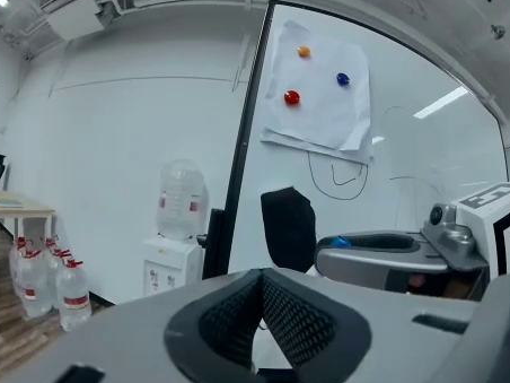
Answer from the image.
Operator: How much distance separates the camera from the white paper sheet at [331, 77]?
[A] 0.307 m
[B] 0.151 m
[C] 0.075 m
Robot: [A] 0.307 m
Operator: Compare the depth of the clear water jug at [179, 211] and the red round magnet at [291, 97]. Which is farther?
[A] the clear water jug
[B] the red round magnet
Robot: [A] the clear water jug
